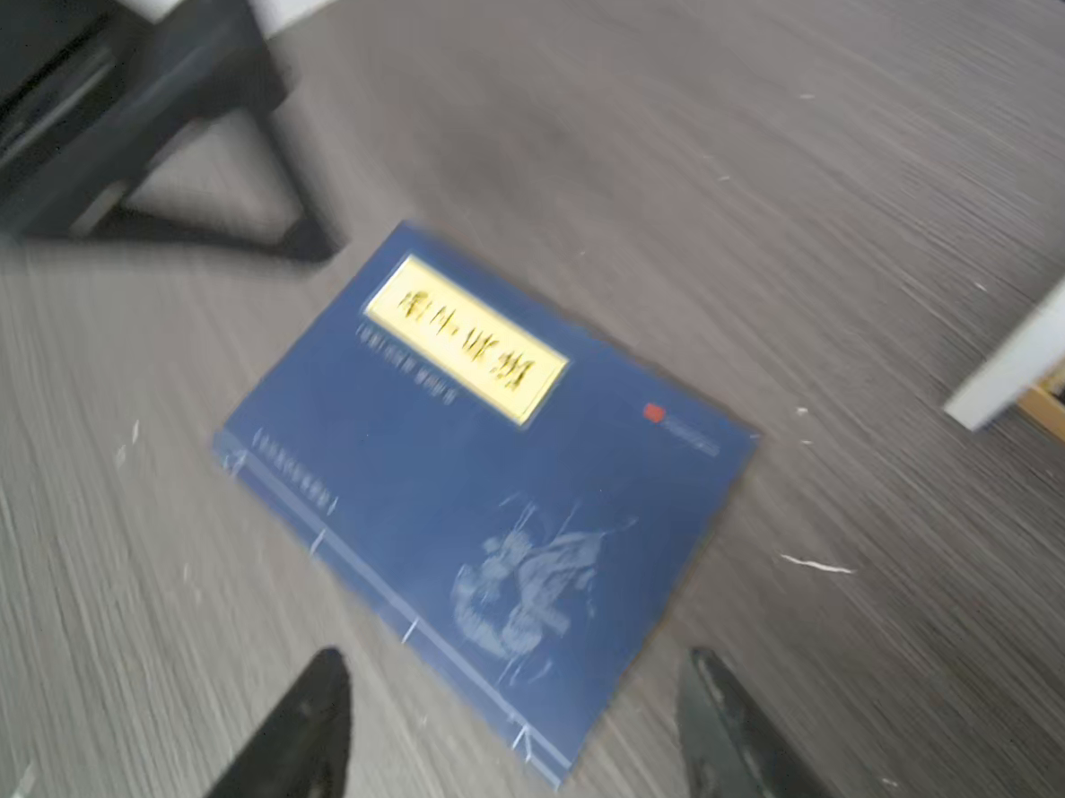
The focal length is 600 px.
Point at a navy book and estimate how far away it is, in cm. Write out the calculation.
Location: (505, 481)
Endpoints: (268, 376), (662, 613)
Size in the image = sqrt((662 - 268)**2 + (613 - 376)**2) = 460 px
True size ~ 18.5 cm
Depth = focal length * true size / size in the image = 600 * 18.5 / 460 = 24.1 cm
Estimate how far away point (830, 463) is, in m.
0.237
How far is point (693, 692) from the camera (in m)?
0.097
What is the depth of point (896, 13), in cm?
35.6
